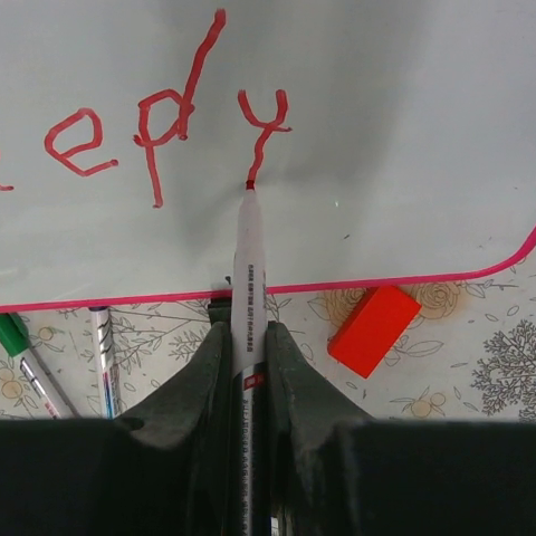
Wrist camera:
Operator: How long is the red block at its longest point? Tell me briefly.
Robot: Roughly 0.049 metres at its longest.
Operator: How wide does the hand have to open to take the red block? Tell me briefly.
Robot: Around 0.029 metres across.
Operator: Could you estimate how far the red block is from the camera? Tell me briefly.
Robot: Close to 0.255 metres.
